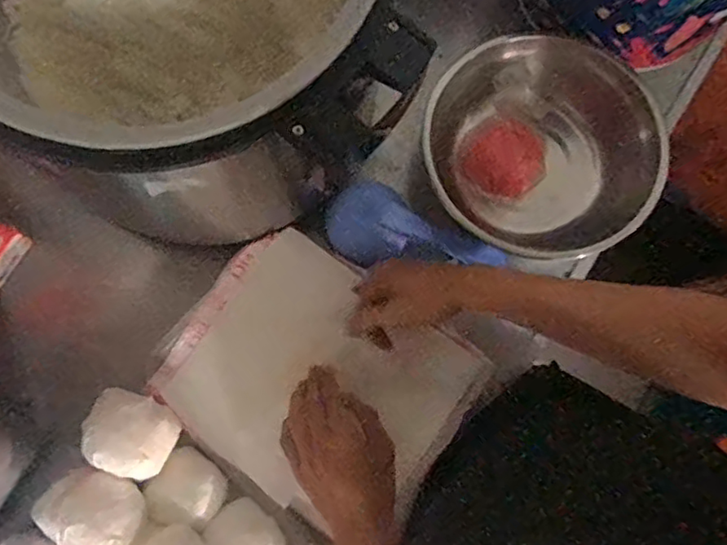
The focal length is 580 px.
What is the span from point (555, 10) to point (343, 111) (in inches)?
10.00

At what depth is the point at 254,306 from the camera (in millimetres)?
644

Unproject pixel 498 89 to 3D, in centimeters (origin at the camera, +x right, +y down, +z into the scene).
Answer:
(15.0, -20.9, 66.9)

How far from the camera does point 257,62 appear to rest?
51.8 centimetres

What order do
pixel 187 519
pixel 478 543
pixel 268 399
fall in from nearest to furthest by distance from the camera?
pixel 478 543 < pixel 187 519 < pixel 268 399

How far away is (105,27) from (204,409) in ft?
1.283

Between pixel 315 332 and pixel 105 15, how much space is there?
1.228ft

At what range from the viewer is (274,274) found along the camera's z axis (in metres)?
0.640

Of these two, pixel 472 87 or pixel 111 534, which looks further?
pixel 472 87

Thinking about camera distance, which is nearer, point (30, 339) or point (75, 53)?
point (75, 53)

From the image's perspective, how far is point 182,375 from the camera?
2.051ft

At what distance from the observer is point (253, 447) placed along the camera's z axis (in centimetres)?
62.1

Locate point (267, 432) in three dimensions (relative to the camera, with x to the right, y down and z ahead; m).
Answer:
(-0.105, 0.171, 0.628)

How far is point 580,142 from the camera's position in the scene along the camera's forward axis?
0.664 meters

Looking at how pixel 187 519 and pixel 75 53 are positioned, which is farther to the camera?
pixel 187 519

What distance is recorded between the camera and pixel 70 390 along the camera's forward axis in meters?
0.619

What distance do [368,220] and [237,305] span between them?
17.4 cm

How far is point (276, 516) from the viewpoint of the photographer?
23.56 inches

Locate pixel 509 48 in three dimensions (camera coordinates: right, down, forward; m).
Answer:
(0.157, -0.246, 0.643)

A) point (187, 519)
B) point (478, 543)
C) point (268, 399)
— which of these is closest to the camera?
point (478, 543)

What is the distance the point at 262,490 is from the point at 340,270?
9.55 inches

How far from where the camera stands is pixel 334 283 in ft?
2.100

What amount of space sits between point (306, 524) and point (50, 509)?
0.249m
